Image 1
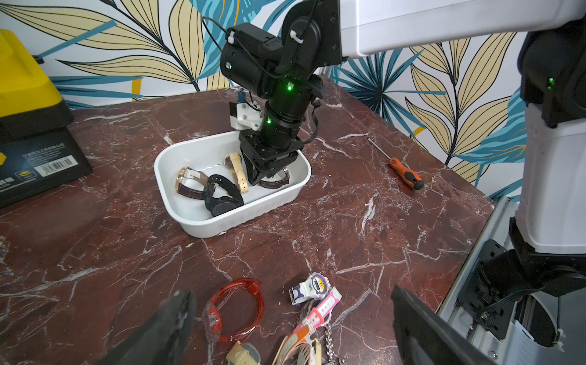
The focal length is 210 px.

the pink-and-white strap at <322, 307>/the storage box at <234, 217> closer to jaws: the pink-and-white strap
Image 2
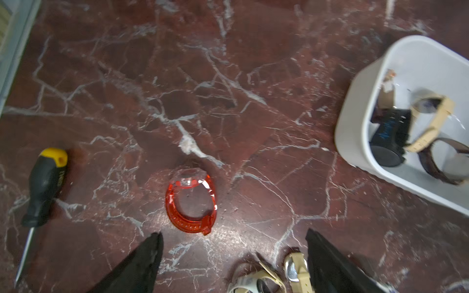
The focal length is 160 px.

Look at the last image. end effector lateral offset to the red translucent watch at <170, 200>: left 0.080 m
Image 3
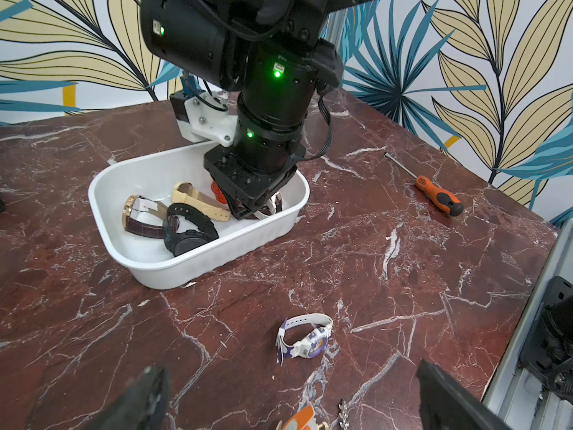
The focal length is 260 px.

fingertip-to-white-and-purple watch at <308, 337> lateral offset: right 0.016 m
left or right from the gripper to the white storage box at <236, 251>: left
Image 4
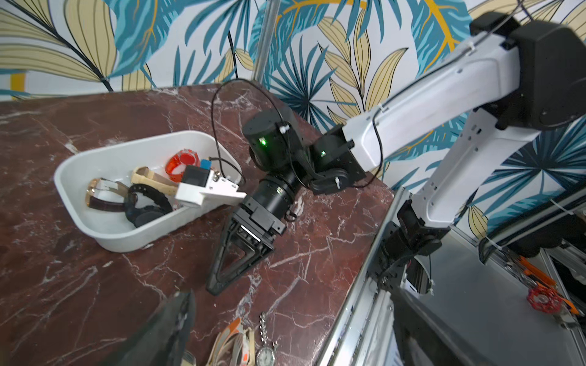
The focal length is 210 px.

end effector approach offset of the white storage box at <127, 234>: 0.145 m
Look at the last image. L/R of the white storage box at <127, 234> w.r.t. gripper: left
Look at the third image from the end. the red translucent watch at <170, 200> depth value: 0.207 m
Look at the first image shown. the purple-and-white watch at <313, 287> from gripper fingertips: 0.207 m
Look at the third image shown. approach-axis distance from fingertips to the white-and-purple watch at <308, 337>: 0.126 m
